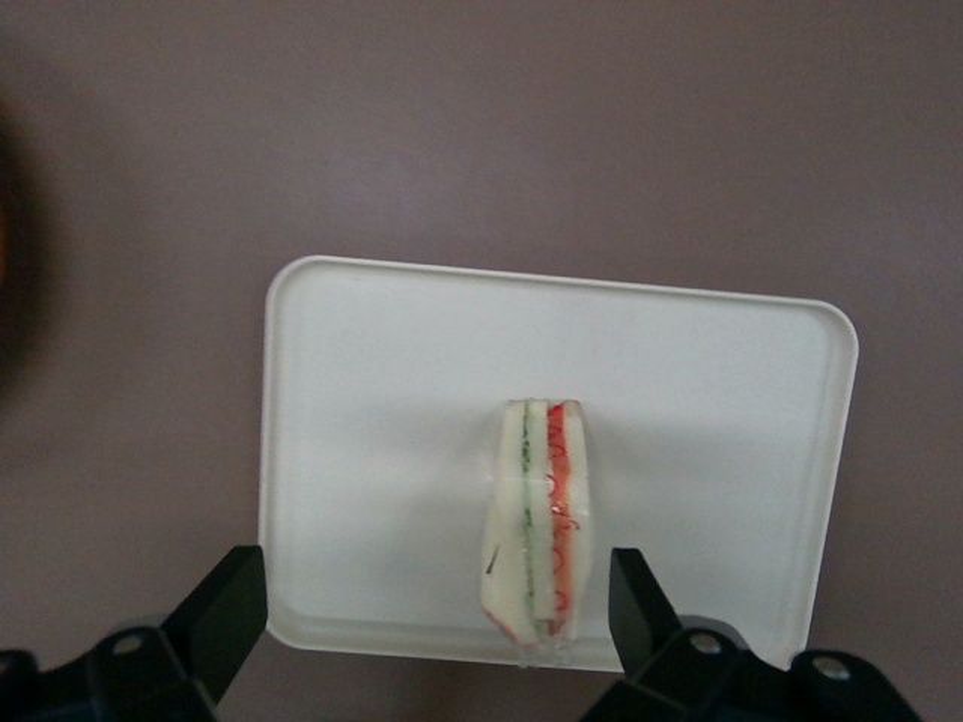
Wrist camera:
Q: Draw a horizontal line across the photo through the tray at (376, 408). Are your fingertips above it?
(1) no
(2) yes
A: 1
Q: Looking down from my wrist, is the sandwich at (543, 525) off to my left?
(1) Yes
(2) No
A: 2
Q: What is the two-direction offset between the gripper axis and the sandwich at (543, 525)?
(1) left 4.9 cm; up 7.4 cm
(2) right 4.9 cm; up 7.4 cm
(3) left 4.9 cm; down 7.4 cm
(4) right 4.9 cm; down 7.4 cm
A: 4
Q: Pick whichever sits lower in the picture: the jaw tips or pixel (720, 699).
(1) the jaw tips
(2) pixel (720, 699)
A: 2
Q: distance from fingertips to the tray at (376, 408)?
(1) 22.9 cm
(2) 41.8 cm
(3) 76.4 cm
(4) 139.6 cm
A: 1
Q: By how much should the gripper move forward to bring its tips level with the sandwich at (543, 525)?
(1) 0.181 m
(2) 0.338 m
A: 1
